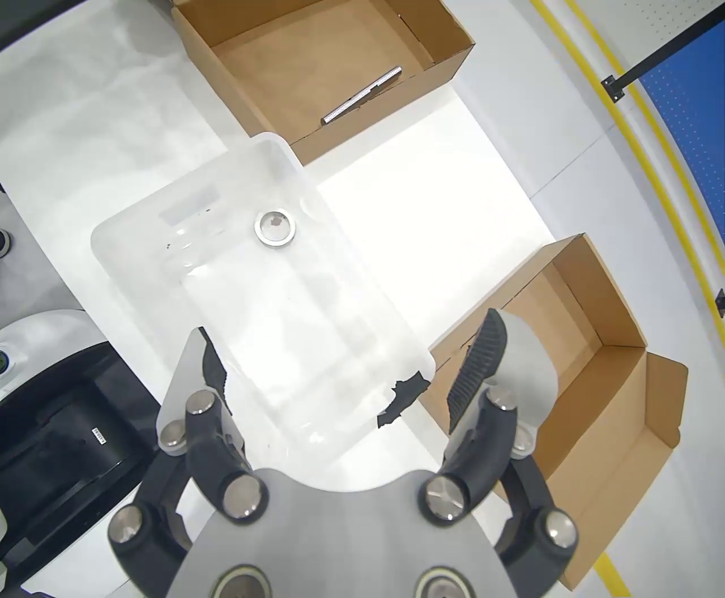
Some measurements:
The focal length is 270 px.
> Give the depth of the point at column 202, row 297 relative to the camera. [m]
0.328 m
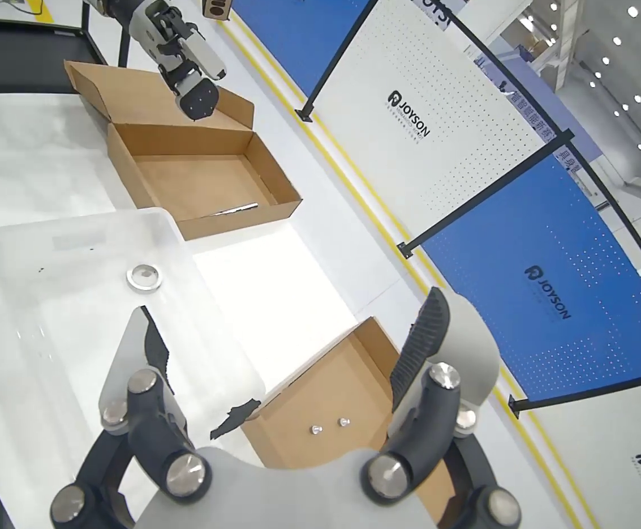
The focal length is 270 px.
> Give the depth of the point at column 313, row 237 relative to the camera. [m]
1.598 m
